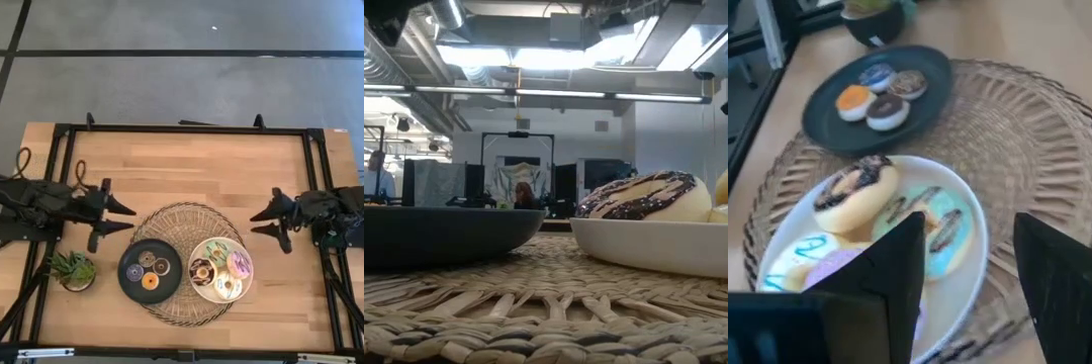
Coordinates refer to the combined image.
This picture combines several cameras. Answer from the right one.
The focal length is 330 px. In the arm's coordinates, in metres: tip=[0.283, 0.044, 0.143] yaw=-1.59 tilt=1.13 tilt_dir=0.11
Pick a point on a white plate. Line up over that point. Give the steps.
White plate: pixel (967, 197)
Going straight down, the gripper lands at: (1011, 359)
Error right in the image: about -0.017 m
Error up in the image: about 0.118 m
Image right, in the arm's axes = (cos(yaw), sin(yaw)) = (cos(-1.59), sin(-1.59)) = (-0.019, -1.000)
Image up, in the arm's axes = (-sin(yaw), cos(yaw)) = (1.000, -0.019)
Move = error right * image right + error up * image up = -0.017 * (-0.019, -1.000) + 0.118 * (1.000, -0.019) = (0.118, 0.015) m
Target = tip + move = (0.283, 0.044) + (0.118, 0.015) = (0.401, 0.059) m
Length of the move = sqrt(0.118^2 + 0.015^2) = 0.119 m
Lined up already (within 0.02 m)? 0.119 >= 0.02, so no
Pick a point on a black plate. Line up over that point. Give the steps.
Black plate: pixel (932, 66)
Going straight down, the gripper lands at: (1011, 359)
Error right in the image: about -0.045 m
Error up in the image: about 0.326 m
Image right, in the arm's axes = (cos(yaw), sin(yaw)) = (cos(-1.59), sin(-1.59)) = (-0.019, -1.000)
Image up, in the arm's axes = (-sin(yaw), cos(yaw)) = (1.000, -0.019)
Move = error right * image right + error up * image up = -0.045 * (-0.019, -1.000) + 0.326 * (1.000, -0.019) = (0.327, 0.039) m
Target = tip + move = (0.283, 0.044) + (0.327, 0.039) = (0.610, 0.083) m
Length of the move = sqrt(0.327^2 + 0.039^2) = 0.329 m
Lined up already (within 0.02 m)? 0.329 >= 0.02, so no
